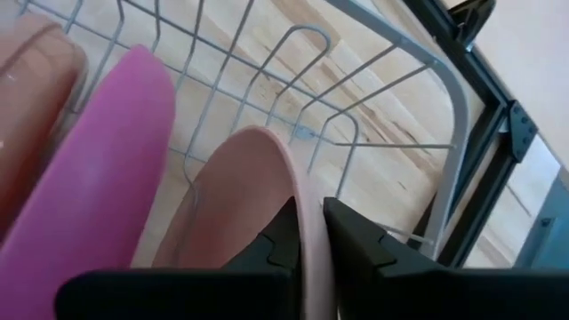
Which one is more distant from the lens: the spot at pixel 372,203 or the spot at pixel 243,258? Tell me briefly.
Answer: It would be the spot at pixel 372,203.
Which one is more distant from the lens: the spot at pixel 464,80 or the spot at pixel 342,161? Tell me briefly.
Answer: It would be the spot at pixel 464,80.
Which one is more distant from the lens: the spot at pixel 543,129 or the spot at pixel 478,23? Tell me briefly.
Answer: It would be the spot at pixel 543,129.
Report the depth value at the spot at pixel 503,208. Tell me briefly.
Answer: I'd estimate 39.4 cm.
